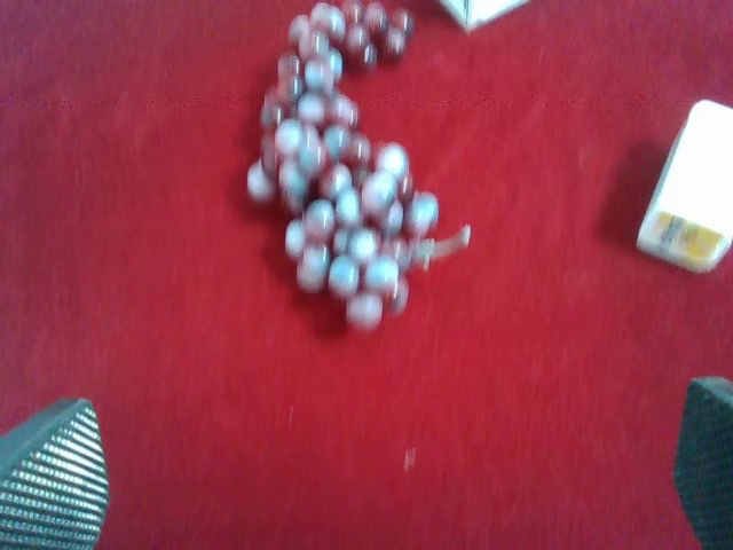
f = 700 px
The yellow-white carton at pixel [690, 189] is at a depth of 15 inches.
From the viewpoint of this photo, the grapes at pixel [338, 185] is 15 inches away.
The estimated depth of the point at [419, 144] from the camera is 18 inches.
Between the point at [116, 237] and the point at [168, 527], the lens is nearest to the point at [168, 527].
